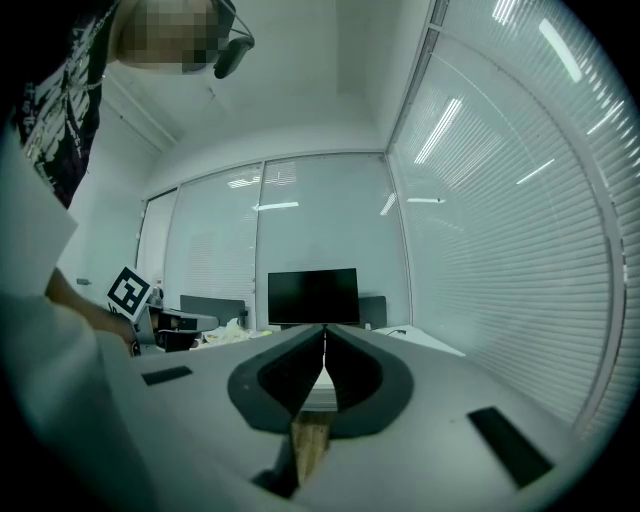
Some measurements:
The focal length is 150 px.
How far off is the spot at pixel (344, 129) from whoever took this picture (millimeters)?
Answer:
1449mm.
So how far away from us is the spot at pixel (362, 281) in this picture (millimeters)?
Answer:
1146mm.
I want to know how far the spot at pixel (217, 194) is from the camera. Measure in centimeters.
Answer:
142.5cm.
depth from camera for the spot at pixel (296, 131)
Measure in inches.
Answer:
58.4in.
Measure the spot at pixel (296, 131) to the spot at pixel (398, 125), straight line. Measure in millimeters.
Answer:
1132mm.
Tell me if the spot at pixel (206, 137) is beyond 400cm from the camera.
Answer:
No.
